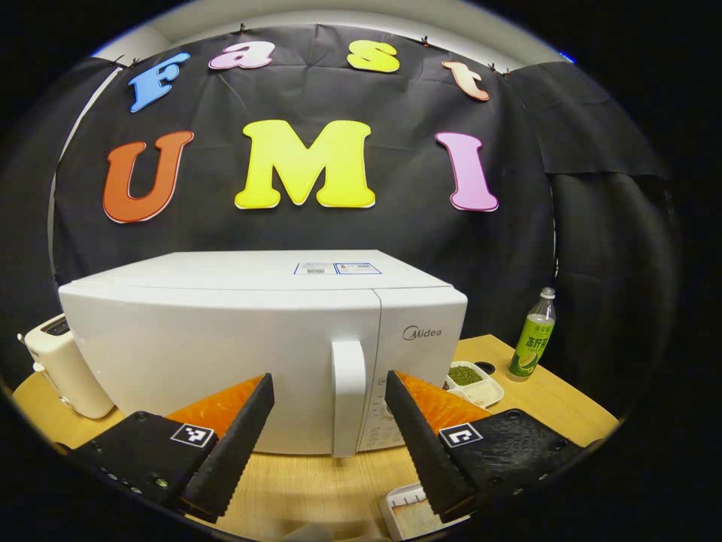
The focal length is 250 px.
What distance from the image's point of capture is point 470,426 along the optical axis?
2.84 inches

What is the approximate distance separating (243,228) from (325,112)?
16.38 inches

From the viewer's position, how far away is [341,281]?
181 mm

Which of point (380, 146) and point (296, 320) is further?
point (380, 146)

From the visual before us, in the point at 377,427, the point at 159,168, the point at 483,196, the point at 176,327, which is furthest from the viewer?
the point at 483,196

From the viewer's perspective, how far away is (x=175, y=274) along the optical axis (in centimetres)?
17.5

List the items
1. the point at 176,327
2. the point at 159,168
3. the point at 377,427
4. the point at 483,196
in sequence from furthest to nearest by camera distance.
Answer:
the point at 483,196 > the point at 159,168 > the point at 377,427 > the point at 176,327

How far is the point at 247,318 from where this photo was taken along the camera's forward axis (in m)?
0.135

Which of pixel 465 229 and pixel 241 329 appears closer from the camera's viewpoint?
pixel 241 329

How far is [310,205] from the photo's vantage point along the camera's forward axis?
541 mm

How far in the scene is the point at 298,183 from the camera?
20.61 inches

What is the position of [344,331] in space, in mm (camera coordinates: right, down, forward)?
(-10, 44, 148)

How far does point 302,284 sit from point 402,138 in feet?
1.972

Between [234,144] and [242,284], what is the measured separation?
0.522m

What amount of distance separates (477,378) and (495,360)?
0.102 m

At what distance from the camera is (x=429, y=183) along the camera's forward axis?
58.1 cm

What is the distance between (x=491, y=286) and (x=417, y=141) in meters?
0.512

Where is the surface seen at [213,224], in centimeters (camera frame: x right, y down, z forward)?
(-33.8, -12.5, 47.4)

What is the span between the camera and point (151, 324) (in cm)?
12.0

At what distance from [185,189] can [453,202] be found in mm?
687

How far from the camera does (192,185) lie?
1.431 ft

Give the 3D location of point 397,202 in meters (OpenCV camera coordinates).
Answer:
(0.094, -0.193, 0.578)
